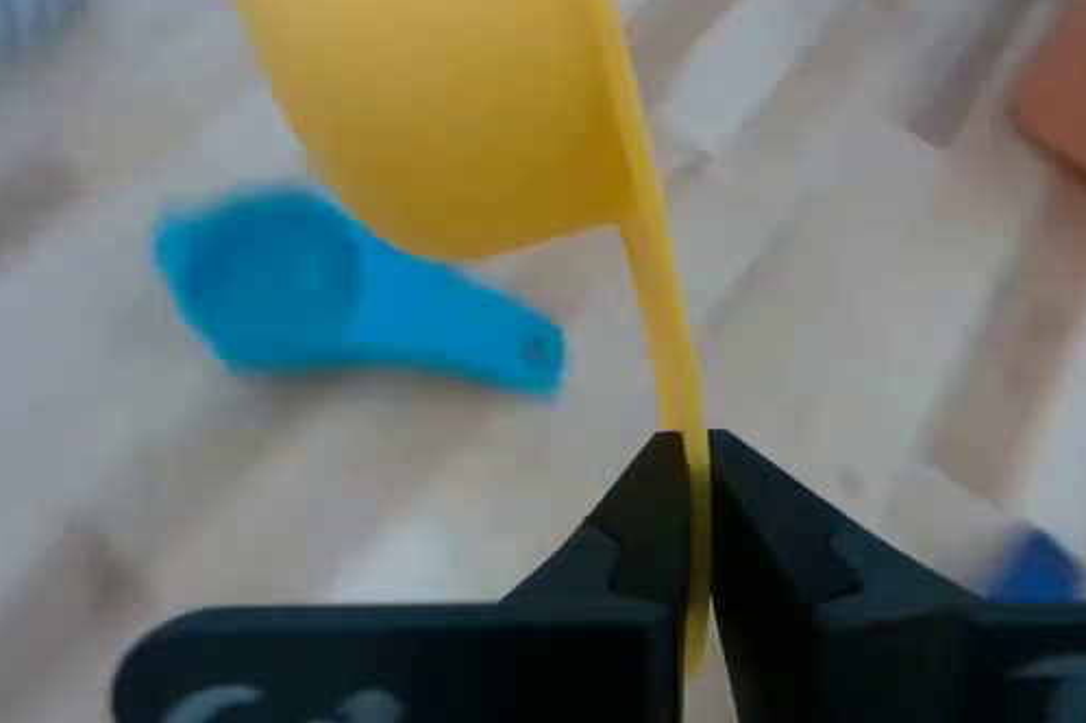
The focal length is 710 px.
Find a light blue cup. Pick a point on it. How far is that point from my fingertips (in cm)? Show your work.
Where the fingertips would meet: pixel (691, 462), depth ≈ 11.0 cm
Light blue cup: pixel (303, 297), depth ≈ 25.5 cm
Forward = object depth − fingertip depth = 25.5 − 11.0 = 14.5 cm
Right of the fingertips ≈ -12.7 cm
Down from the fingertips ≈ -3.4 cm
Total distance = √(forward² + right² + down²) = √(14.5² + (-12.7)² + (-3.4)²) = 19.6 cm
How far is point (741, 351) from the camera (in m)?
0.29
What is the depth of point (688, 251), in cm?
30.7
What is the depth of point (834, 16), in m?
0.39
